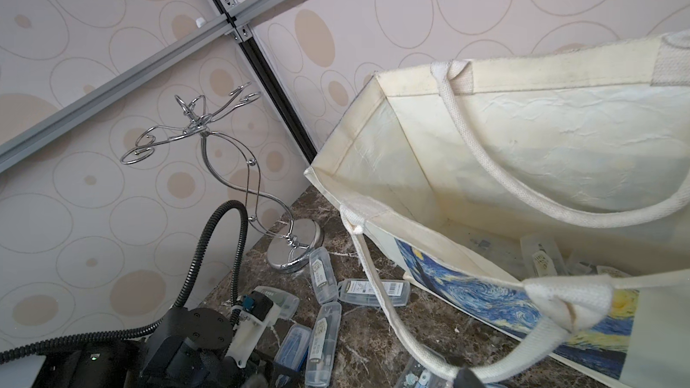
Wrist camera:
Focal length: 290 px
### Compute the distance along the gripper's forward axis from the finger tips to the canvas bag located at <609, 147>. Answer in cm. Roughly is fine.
Approximately 19 cm

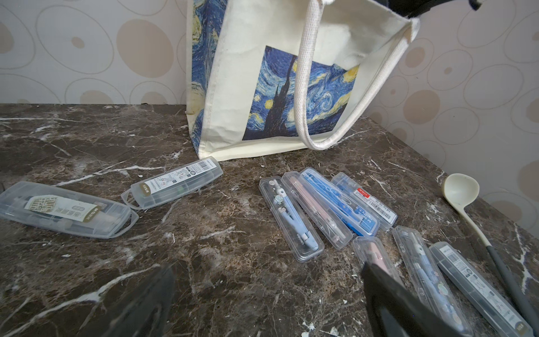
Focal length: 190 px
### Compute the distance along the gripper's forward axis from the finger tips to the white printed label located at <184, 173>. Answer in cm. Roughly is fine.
Approximately 20 cm

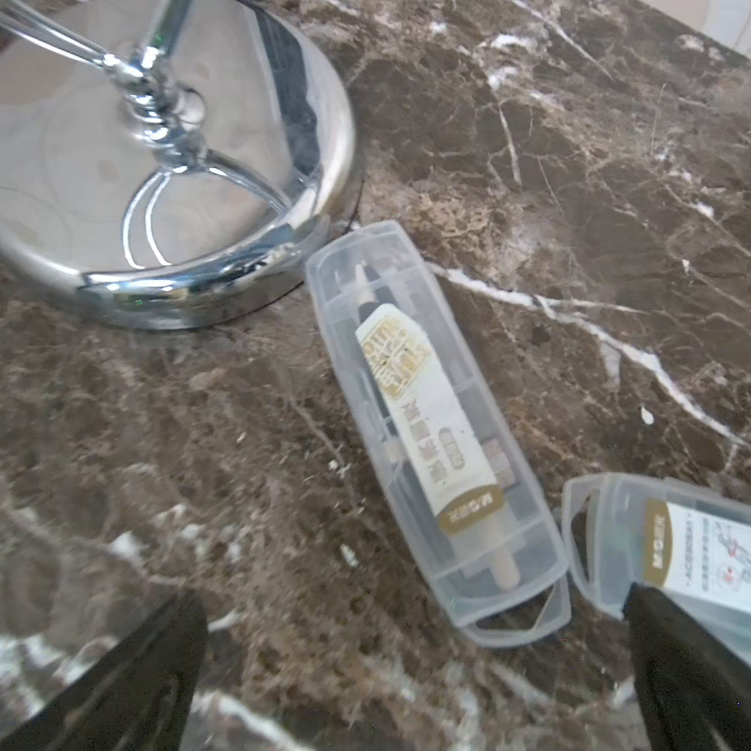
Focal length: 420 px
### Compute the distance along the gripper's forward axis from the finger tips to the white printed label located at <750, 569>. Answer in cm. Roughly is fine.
Approximately 3 cm

